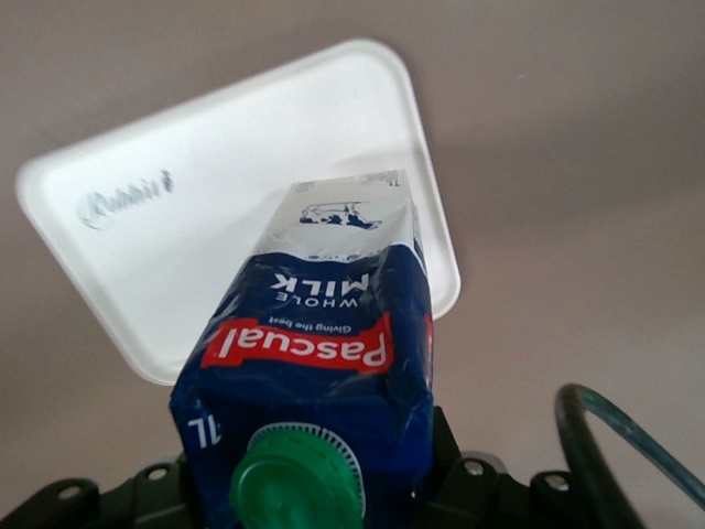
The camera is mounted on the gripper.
If you measured from the camera, how much farther would pixel <443, 149> be than the milk near <318, 342>?
Answer: 184 mm, approximately.
Camera distance of pixel <76, 100>?
Answer: I'd estimate 293 mm.
dist the milk near <318, 342> to the tray near <166, 209>?
Answer: Estimated: 249 mm.
